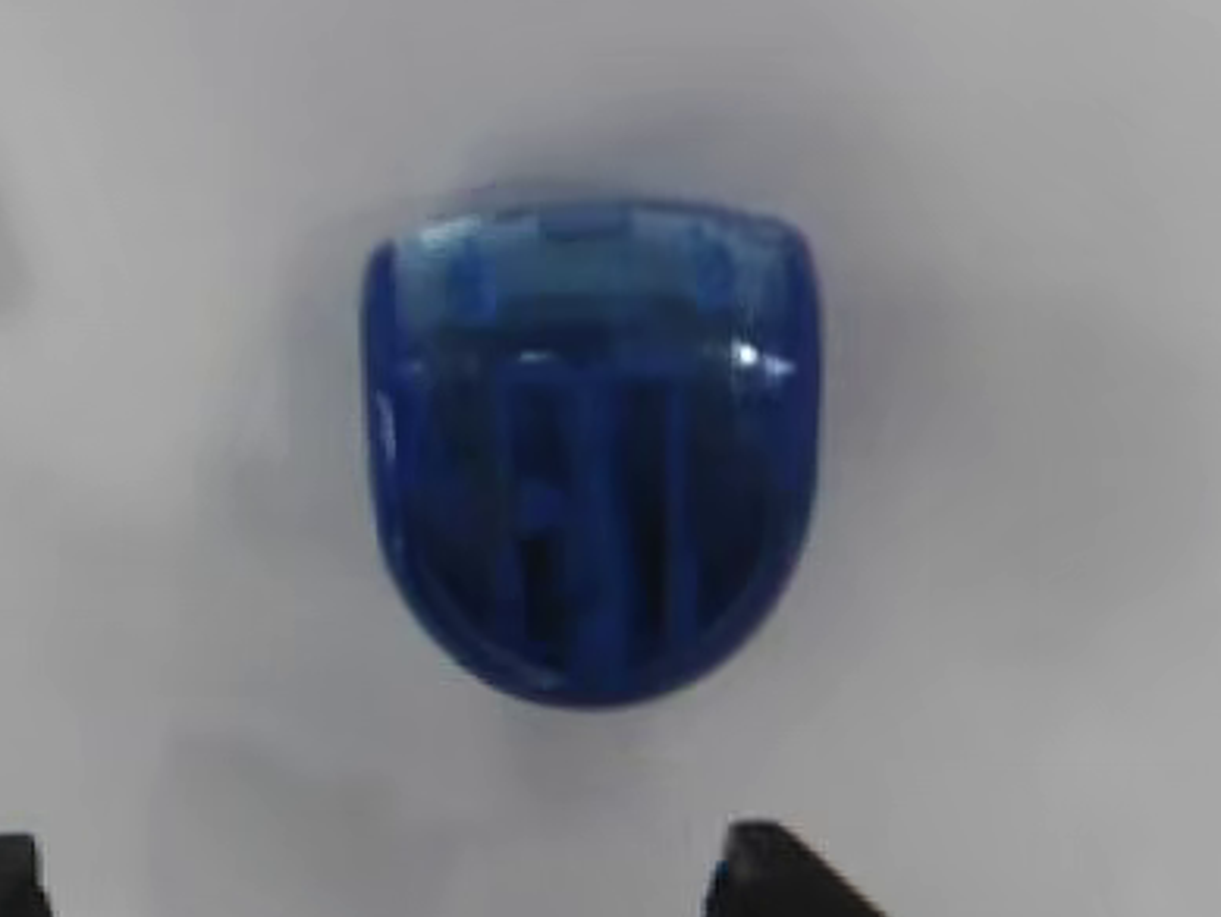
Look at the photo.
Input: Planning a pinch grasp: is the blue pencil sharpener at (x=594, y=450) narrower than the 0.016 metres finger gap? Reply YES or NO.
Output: NO
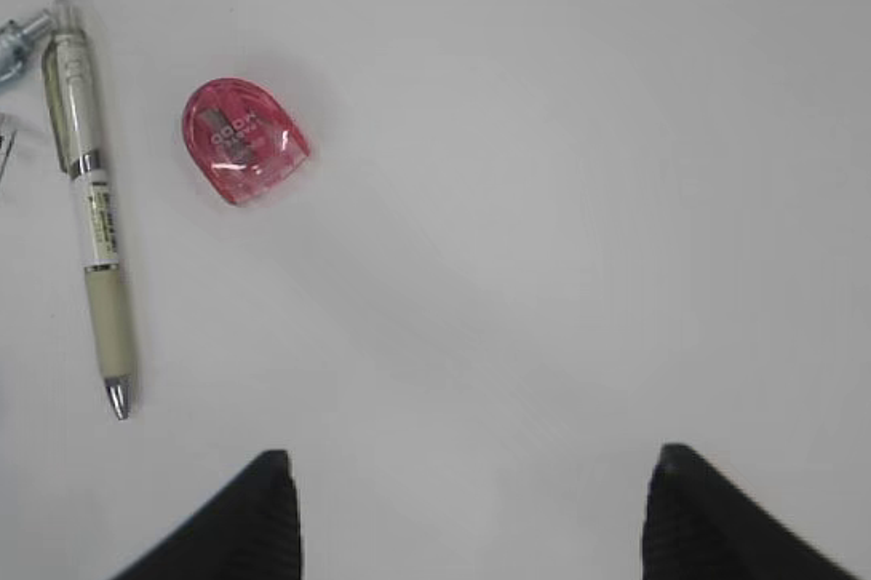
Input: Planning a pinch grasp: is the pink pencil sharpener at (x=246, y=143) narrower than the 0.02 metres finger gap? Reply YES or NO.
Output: NO
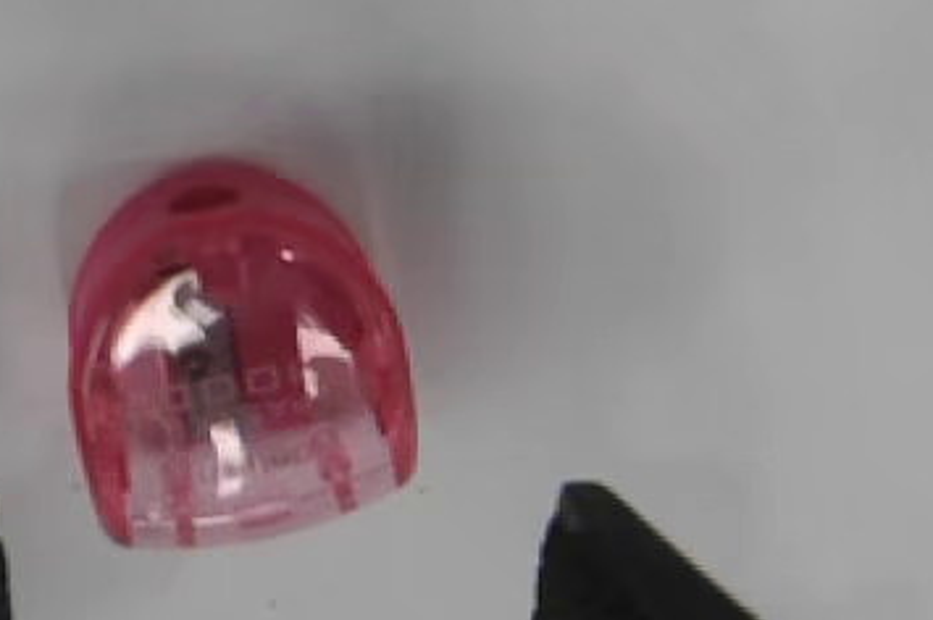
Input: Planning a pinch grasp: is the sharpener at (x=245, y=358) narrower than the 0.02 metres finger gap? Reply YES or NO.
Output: NO
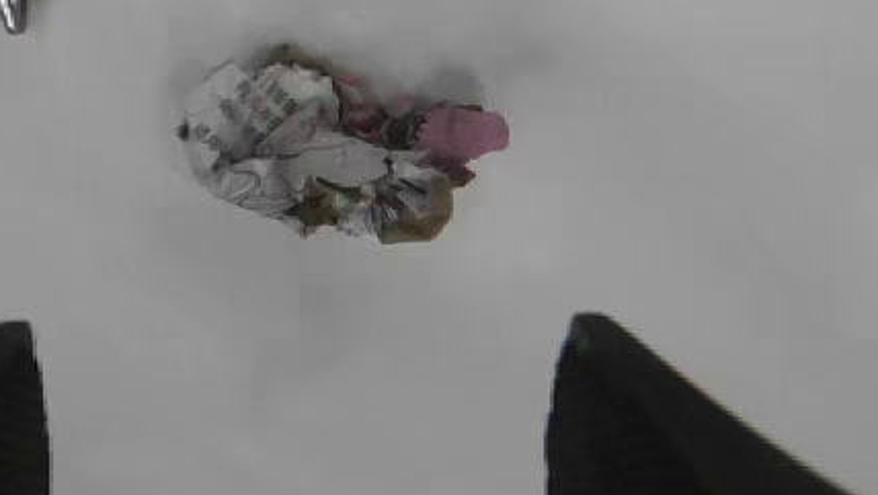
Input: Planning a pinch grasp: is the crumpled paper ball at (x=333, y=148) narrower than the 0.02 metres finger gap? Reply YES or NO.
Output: NO
